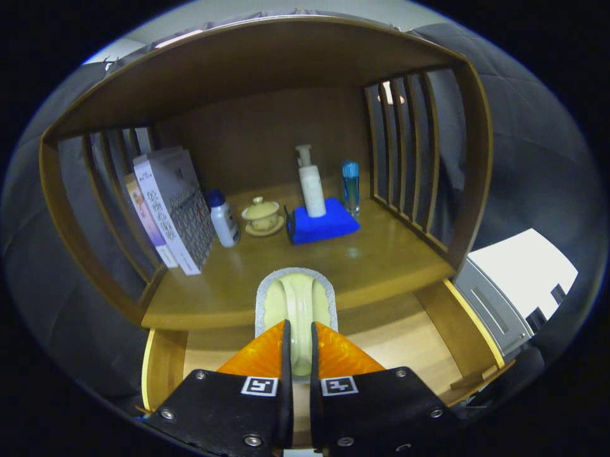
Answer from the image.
Prompt: In terms of distance to the camera, which is greater: the countertop stand leaning books at <176, 209> or the blue cap at <216, 198>?
Response: the blue cap

Prompt: Find the distance between the saucer at <265, 233> and the camera. Measure in mm.
Response: 425 millimetres

Prompt: i need the depth for the open drawer at <462, 327>
Measure in mm.
Response: 209 millimetres

Prompt: depth check: the wooden countertop at <389, 260> vs the blue bottle at <351, 184>, which is farther
Response: the blue bottle

